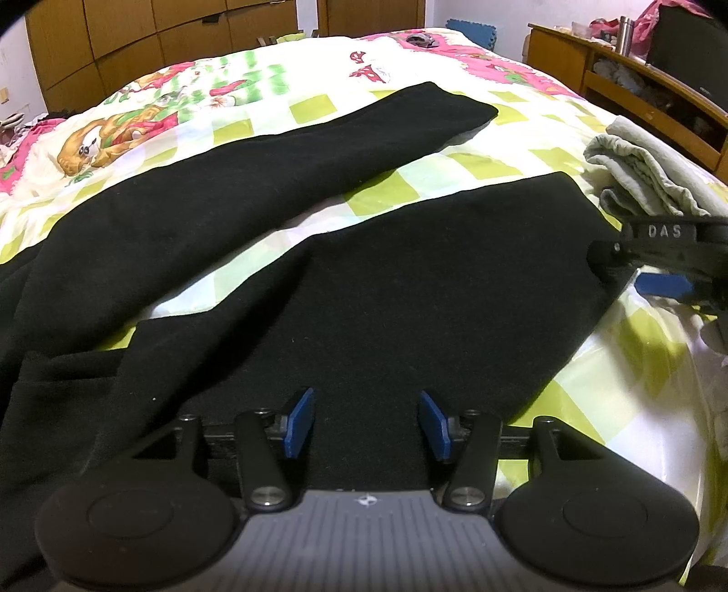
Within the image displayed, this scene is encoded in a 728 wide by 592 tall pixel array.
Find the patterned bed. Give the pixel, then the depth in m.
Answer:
[646, 364], 0.153 m

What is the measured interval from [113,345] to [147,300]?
0.037 m

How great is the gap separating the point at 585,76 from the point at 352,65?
3.466 feet

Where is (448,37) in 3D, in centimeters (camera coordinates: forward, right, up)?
(89.6, 30.0, 101.8)

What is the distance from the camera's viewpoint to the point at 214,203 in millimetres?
204

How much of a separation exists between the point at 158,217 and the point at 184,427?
0.541 feet

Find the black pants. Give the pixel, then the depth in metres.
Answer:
(386, 295), 0.184 metres

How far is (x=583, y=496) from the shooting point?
0.174ft

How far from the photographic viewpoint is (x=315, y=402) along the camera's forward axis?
5.73 inches

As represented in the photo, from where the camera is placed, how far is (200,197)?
20.3 cm

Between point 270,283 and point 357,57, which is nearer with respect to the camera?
point 270,283

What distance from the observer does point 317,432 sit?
13.7cm

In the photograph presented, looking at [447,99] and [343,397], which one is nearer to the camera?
[343,397]

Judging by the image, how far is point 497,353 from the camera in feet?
0.524

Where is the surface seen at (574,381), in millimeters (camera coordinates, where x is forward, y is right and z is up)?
(157, 114, -36)

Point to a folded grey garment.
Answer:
(636, 178)

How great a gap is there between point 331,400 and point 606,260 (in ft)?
0.592

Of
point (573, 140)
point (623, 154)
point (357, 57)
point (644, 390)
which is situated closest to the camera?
point (644, 390)

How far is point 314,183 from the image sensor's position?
0.795ft

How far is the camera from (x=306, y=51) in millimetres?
646
